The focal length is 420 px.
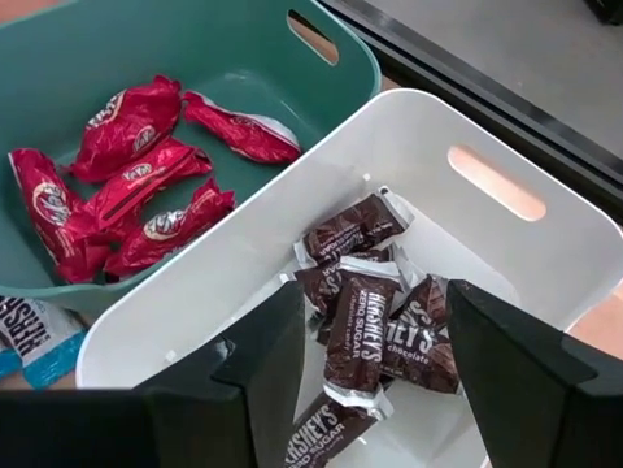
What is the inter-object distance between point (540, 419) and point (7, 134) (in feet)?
0.93

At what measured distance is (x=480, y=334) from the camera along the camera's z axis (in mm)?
86

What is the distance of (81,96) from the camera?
0.852 feet

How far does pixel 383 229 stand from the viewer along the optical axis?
0.795 ft

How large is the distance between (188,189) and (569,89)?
1761 mm

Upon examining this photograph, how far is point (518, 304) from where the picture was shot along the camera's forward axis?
0.23 m

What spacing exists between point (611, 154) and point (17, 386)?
174.4cm

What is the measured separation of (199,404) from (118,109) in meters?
0.26

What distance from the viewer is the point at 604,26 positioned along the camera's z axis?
173.2cm

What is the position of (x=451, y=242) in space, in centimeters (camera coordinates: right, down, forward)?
(8.6, 0.5, 25.5)

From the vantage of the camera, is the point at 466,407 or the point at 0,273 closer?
the point at 0,273

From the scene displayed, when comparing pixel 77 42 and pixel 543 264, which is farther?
pixel 77 42

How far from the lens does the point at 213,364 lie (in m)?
0.07

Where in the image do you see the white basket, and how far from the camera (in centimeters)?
(558, 247), 19.5 centimeters

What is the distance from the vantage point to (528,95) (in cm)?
152.9

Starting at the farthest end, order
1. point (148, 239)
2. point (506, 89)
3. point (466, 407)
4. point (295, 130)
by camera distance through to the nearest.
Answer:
1. point (506, 89)
2. point (295, 130)
3. point (148, 239)
4. point (466, 407)

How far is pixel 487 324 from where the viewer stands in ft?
0.27

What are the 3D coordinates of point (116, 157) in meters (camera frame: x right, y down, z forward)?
(-0.115, -0.045, 0.261)
